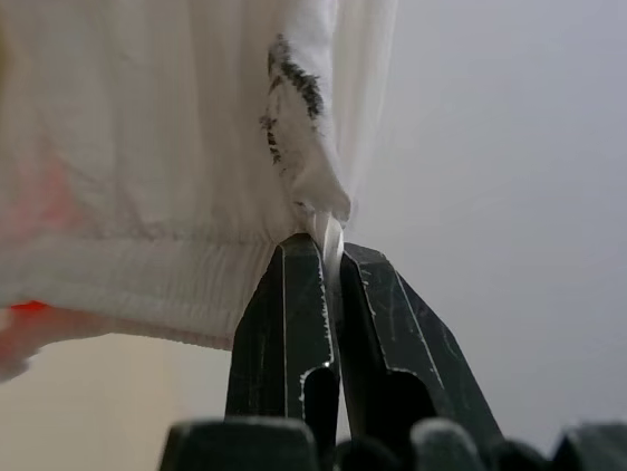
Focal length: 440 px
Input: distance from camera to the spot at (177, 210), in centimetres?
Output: 12.3 centimetres.
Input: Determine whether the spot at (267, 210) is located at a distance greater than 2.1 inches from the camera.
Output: yes
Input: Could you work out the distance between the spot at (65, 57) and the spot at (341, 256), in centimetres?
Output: Close to 13.1 centimetres.
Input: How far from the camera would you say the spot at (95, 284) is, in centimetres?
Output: Estimated at 12.4 centimetres.
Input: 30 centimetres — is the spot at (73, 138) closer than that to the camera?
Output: yes
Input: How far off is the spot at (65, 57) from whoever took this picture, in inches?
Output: 5.8 inches.
